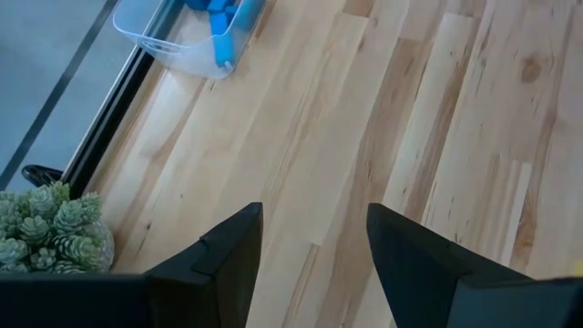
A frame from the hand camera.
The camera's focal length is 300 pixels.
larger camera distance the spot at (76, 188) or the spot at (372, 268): The spot at (76, 188)
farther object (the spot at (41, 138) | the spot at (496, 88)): The spot at (41, 138)
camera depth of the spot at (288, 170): 349mm
